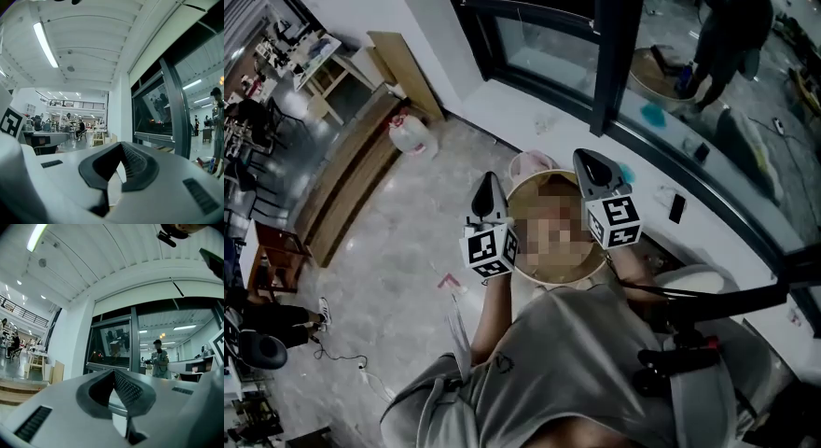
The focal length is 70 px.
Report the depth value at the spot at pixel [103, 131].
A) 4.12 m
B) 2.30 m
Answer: B
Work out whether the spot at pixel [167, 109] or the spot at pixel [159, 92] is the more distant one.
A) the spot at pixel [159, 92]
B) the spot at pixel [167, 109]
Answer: A
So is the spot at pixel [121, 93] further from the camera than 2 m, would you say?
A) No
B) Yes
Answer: A
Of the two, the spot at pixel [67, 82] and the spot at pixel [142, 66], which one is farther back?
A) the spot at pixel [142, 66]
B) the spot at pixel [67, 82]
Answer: B
